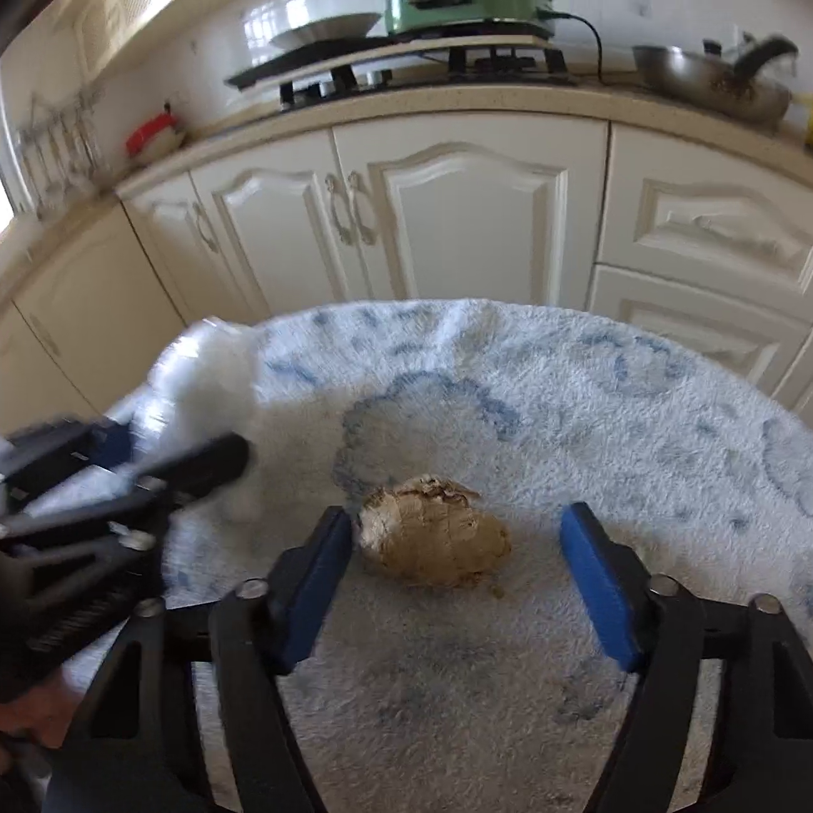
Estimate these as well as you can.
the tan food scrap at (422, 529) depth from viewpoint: 10 centimetres
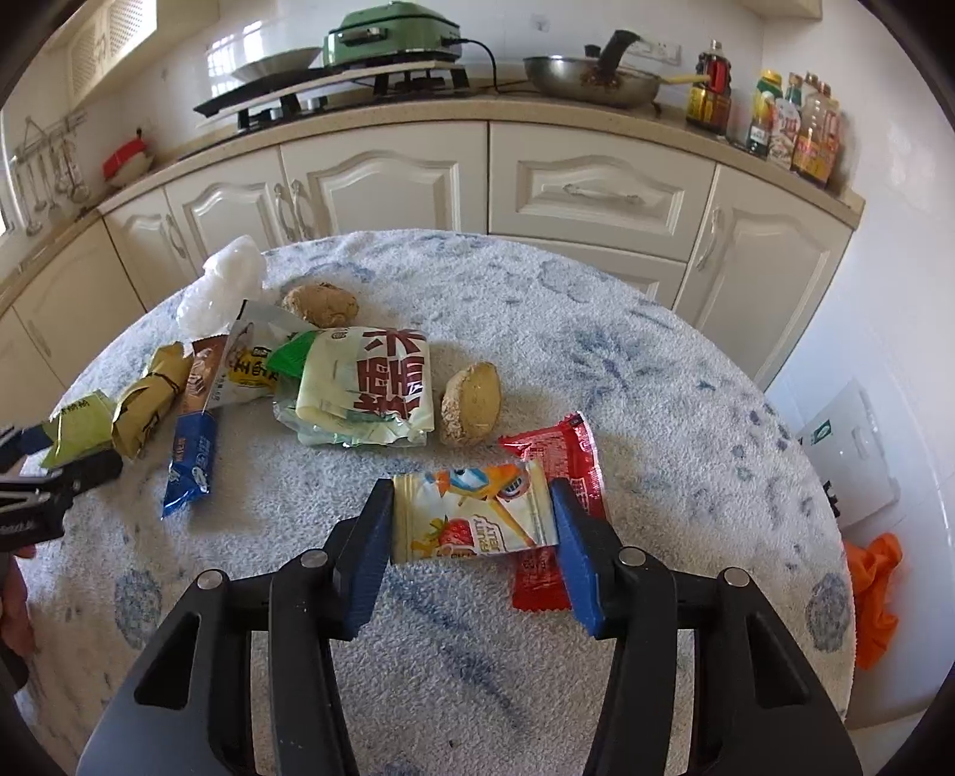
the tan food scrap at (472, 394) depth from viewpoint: 14 centimetres
